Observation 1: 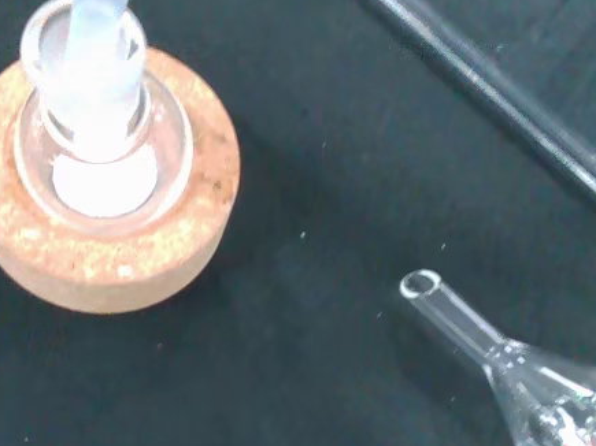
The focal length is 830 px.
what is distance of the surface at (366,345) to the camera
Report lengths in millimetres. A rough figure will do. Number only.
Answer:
268
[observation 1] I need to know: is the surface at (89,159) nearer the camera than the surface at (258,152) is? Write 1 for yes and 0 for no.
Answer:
1
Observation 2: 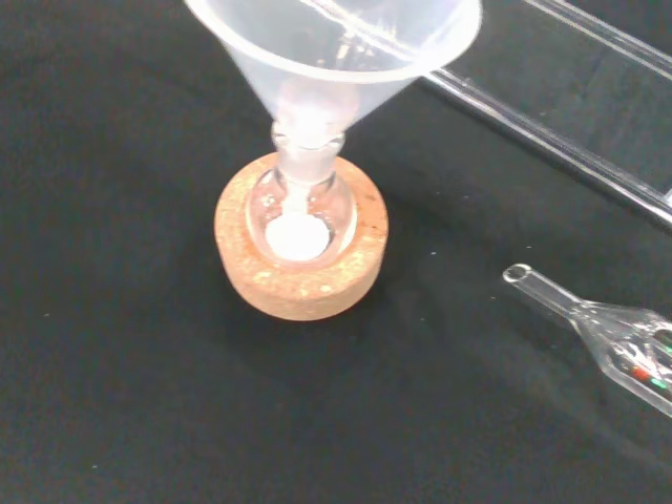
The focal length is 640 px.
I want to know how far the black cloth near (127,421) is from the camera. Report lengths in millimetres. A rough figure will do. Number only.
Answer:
277
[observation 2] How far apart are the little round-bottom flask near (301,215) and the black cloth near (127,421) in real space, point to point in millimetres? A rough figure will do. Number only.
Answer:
116
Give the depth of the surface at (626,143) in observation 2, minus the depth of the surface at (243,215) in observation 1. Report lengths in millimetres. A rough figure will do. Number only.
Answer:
83
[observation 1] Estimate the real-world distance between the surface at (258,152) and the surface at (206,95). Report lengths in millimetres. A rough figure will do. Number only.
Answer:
37
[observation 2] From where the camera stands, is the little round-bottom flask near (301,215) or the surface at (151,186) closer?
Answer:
little round-bottom flask near (301,215)
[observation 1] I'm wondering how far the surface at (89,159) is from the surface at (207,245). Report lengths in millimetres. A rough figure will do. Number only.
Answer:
42
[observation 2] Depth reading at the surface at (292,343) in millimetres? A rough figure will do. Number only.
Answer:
296
